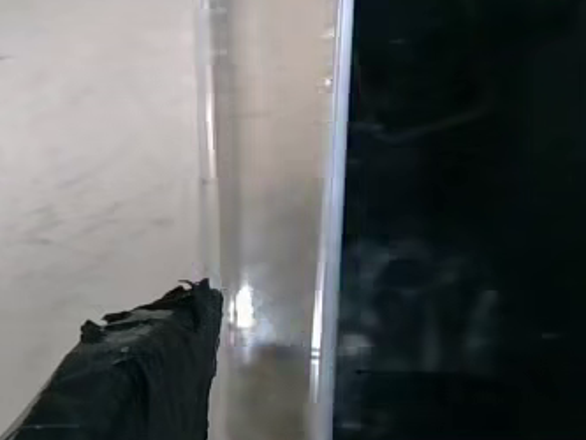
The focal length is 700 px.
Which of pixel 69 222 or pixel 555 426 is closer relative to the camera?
pixel 555 426

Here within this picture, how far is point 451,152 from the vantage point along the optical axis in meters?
0.111

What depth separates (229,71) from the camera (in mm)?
141

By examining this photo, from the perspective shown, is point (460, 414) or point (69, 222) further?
point (69, 222)

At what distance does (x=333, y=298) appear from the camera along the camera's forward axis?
10.9 centimetres

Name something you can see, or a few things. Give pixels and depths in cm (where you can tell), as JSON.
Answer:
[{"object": "clear plastic phone case", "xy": [247, 192]}, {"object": "dark screen", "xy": [495, 217], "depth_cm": 10.6}]

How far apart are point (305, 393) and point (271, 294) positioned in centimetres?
1.8

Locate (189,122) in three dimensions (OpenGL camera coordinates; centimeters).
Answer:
(-1.9, 1.9, -13.8)

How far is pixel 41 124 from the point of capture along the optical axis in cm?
14.3

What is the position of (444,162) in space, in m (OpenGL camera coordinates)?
(0.024, 0.009, -0.110)

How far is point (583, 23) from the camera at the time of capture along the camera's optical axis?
0.119 m

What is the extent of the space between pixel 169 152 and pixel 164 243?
18 millimetres

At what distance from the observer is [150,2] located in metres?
0.149

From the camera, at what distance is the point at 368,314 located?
0.349 feet

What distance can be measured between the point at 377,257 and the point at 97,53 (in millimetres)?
75

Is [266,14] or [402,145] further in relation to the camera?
[266,14]

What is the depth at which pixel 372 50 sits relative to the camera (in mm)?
119

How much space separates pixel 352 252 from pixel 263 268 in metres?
0.022
